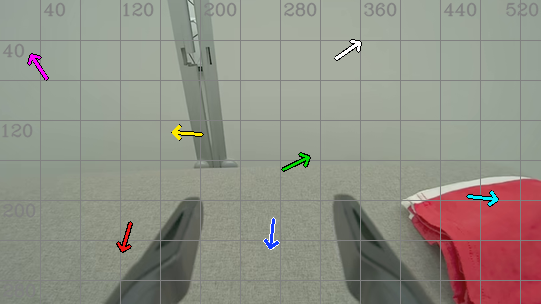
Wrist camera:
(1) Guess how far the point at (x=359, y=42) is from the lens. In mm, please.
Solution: Around 684 mm.
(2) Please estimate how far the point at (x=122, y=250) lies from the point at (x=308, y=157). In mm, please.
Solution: Around 541 mm.
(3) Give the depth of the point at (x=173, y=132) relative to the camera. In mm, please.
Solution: Around 777 mm.
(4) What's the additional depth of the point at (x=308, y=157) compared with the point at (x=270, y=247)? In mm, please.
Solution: Around 477 mm.
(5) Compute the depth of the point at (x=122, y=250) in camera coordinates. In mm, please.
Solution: Around 321 mm.
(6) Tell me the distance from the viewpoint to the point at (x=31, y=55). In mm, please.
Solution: Around 709 mm.
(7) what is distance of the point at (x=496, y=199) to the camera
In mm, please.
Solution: Around 315 mm.
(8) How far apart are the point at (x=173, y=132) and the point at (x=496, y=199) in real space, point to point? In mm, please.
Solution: Around 648 mm.
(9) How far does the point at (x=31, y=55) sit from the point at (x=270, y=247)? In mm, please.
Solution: Around 721 mm.
